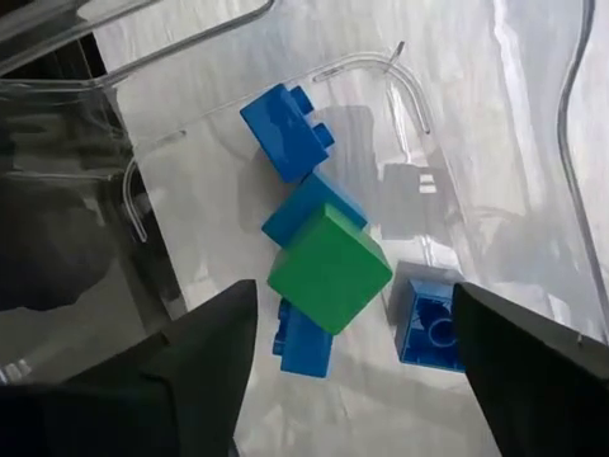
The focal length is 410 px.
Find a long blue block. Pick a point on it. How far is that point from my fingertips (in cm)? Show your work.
Where the fingertips would meet: pixel (362, 298), depth ≈ 10.9 cm
Long blue block: pixel (302, 342), depth ≈ 17.6 cm
Ahead = object depth - fingertip depth = 17.6 - 10.9 = 6.7 cm
Right of the fingertips ≈ -1.9 cm
Down from the fingertips ≈ 3.0 cm
Straight-line distance = sqrt(ahead^2 + right^2 + down^2) = sqrt(6.7^2 + (-1.9)^2 + 3.0^2) = 7.6 cm
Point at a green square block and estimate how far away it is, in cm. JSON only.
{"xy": [330, 273], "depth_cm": 14.5}
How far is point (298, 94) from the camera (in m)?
0.16
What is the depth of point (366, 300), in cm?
14.7
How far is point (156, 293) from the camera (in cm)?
20.5
